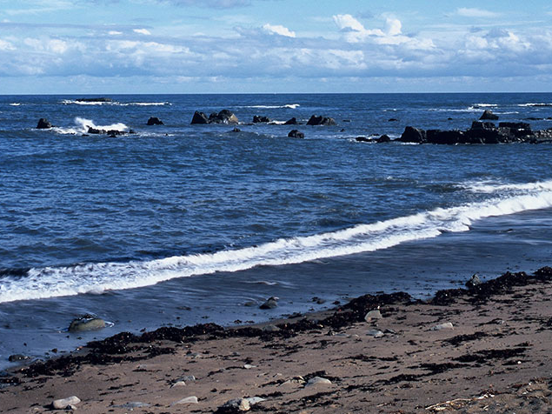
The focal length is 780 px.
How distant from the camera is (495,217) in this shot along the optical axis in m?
21.3

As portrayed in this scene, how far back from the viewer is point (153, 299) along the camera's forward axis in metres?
12.5

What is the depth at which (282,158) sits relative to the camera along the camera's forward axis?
3778 centimetres

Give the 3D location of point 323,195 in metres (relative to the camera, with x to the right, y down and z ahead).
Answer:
(1.46, -0.36, 24.41)

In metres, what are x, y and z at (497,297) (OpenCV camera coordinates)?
(3.37, 1.39, 12.33)

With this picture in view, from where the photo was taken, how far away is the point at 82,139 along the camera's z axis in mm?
49527

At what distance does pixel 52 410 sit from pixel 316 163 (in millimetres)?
28927

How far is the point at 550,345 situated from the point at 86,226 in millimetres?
11841

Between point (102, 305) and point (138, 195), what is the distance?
39.3 ft

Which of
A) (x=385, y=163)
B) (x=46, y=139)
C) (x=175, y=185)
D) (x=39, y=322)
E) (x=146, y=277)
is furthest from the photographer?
(x=46, y=139)

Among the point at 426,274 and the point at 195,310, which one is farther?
the point at 426,274

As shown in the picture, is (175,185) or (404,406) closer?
(404,406)

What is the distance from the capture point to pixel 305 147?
45.6 m

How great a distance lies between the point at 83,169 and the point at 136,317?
832 inches

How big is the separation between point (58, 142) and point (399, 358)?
4139 cm

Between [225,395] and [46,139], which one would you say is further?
[46,139]

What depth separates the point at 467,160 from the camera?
38.2 meters

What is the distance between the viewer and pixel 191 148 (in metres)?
43.3

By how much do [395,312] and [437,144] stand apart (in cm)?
3801

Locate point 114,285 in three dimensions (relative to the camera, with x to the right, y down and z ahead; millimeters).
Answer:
(-2782, 1357, 13234)

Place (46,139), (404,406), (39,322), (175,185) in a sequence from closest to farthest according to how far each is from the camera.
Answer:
1. (404,406)
2. (39,322)
3. (175,185)
4. (46,139)

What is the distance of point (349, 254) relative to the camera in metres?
16.3

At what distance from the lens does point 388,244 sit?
1731 centimetres
